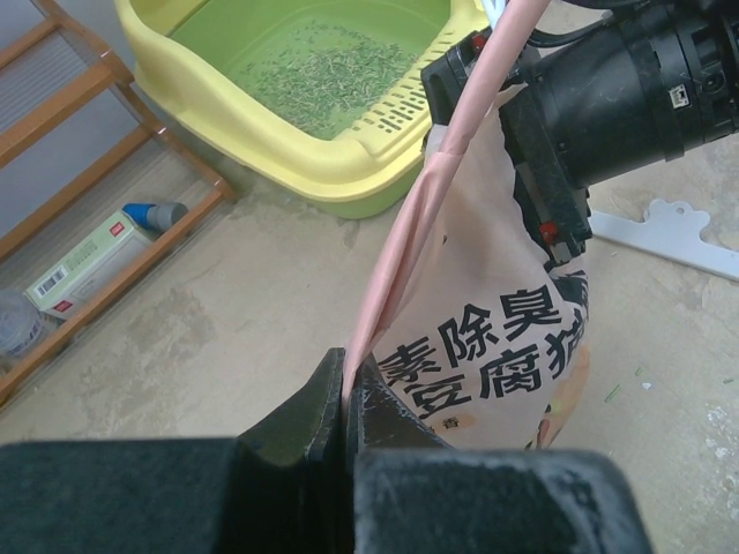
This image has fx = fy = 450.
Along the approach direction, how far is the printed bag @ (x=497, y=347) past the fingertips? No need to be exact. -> About 18 millimetres.
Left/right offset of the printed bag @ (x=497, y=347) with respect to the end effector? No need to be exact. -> It comes to 56 millimetres right.
